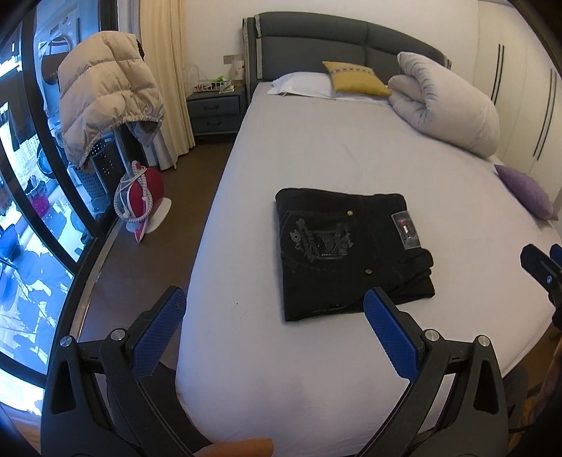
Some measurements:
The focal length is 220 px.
I want to know how far the spot at pixel (292, 80) is from the spot at pixel (185, 211). I need it in centimeters. 104.1 cm
How far away does the spot at pixel (185, 211) sit from the point where this was shot, in centimeters? 120.9 cm
the depth at the spot at pixel (292, 80), in centimeters? 113.8 cm
closest to cam between the spot at pixel (173, 100) and the spot at pixel (185, 273)? The spot at pixel (185, 273)
What's the depth of the spot at pixel (165, 246) in this frame, in centimeters? 104.1 cm
What's the distance from my viewpoint to the spot at pixel (177, 209), in centimeters? 121.5 cm
Say the depth of the spot at pixel (161, 89). I need it in centimeters. 112.0 cm
